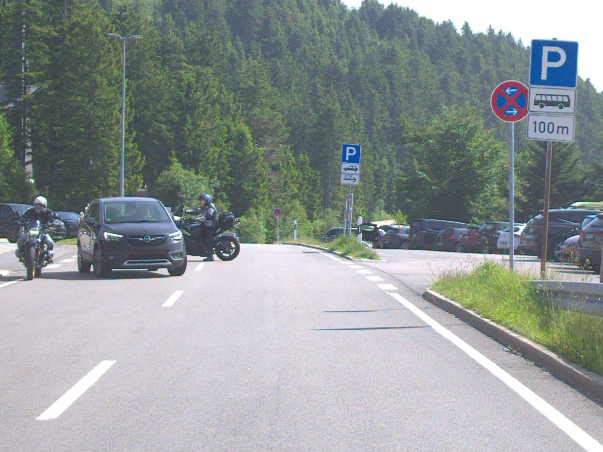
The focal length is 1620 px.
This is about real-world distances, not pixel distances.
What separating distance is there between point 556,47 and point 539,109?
282cm

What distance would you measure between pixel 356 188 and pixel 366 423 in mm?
39597

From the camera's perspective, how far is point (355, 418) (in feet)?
37.2

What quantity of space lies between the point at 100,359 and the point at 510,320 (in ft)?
16.5

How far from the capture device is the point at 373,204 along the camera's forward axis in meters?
44.9

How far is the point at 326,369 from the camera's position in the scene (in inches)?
571

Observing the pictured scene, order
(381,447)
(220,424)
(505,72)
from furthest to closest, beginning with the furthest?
(505,72), (220,424), (381,447)

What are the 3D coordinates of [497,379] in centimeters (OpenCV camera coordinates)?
(166, 129, 1365)

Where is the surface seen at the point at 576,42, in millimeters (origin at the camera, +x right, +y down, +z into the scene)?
(3422, -2269, 20087)

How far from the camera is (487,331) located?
18.7m

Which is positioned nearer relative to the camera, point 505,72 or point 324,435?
point 324,435

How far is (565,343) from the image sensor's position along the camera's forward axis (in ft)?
49.0

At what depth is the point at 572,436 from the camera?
10455mm

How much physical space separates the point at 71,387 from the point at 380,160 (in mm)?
37898

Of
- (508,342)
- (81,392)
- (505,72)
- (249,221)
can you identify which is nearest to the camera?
(81,392)

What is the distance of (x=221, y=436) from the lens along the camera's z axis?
34.0ft

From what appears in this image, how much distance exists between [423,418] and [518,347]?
5.37 meters

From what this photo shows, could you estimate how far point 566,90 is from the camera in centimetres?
2010

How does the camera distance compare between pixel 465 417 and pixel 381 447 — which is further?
pixel 465 417

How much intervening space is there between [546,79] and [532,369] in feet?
21.1

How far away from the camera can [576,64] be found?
65.7ft

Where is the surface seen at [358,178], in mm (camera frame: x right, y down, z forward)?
(1771, -1456, 50596)

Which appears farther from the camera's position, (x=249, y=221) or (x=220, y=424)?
(x=249, y=221)
